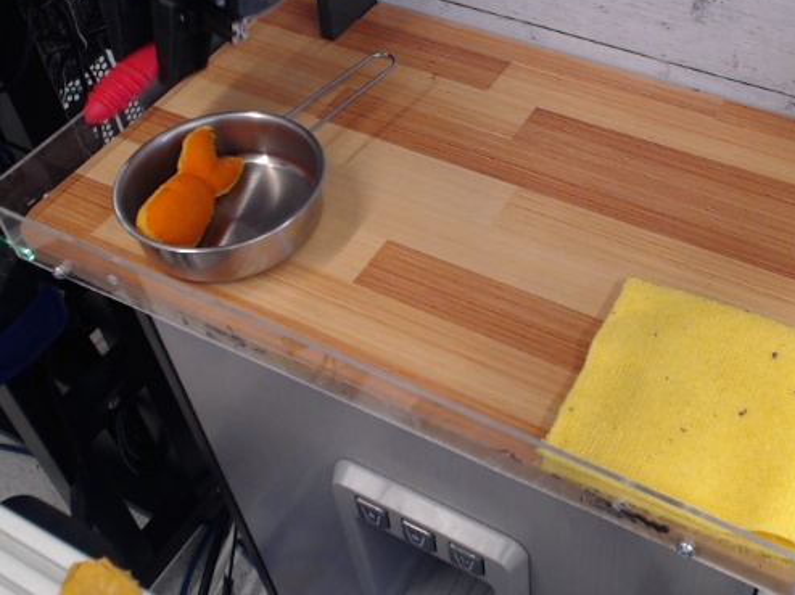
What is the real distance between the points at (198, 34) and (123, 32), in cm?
3.6
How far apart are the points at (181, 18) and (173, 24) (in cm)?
0.5
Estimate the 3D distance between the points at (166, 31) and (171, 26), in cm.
0.5
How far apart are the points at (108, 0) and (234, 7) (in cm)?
7.0
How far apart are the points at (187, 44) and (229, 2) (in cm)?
4.7
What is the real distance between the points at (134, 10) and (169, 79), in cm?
4.0
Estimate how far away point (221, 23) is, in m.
0.457
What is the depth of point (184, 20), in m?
0.461
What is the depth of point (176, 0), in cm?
45.6
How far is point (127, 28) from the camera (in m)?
0.487
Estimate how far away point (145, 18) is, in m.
0.495
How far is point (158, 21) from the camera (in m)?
0.464
